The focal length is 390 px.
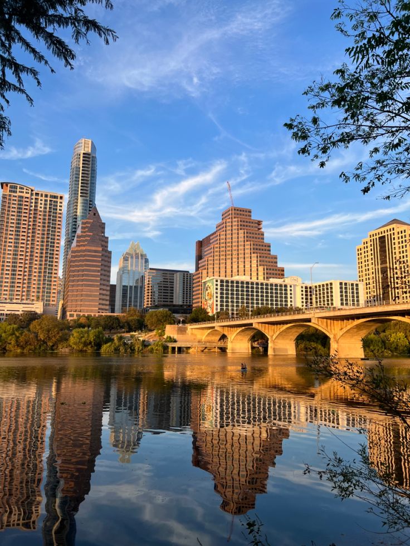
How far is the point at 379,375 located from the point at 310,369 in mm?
1356

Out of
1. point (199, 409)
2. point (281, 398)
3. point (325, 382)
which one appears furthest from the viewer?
point (325, 382)

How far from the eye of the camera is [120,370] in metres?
53.9

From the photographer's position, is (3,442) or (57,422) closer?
(3,442)

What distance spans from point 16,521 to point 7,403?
58.9 ft

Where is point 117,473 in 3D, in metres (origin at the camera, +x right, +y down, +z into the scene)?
(-2.84, 6.48, 12.77)

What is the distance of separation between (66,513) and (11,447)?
6.56 m

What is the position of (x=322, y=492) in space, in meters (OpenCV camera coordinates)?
(3.48, 6.52, 11.73)

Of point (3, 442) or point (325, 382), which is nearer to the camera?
point (3, 442)

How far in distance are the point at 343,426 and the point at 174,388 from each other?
1888cm

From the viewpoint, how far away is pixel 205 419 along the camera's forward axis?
21.5 m

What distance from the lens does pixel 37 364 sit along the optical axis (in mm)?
60906

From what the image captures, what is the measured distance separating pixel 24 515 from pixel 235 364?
221 feet

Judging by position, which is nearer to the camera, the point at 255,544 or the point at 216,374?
the point at 255,544

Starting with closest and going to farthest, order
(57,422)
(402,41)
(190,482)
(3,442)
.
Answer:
(402,41) → (190,482) → (3,442) → (57,422)

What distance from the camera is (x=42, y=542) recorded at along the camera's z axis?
8.50m

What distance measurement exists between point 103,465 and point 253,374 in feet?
131

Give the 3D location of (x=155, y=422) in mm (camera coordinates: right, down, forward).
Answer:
(-2638, 7898, 20891)

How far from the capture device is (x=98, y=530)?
29.7ft

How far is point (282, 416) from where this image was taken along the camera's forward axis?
74.1 ft

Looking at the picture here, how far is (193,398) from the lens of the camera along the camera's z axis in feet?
97.1

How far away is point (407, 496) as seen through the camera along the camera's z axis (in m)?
7.04

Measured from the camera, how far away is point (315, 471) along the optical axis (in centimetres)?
1302
